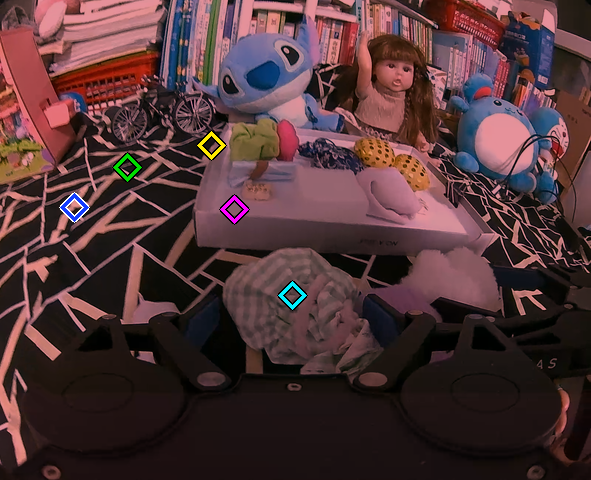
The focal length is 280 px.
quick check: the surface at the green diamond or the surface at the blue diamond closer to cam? The surface at the blue diamond
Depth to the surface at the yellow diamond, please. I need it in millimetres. 380 mm
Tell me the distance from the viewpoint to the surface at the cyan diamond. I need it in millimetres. 136 mm
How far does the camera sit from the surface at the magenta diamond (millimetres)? 258 mm
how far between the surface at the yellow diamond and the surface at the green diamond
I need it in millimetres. 129 mm
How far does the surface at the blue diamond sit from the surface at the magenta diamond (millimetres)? 181 mm
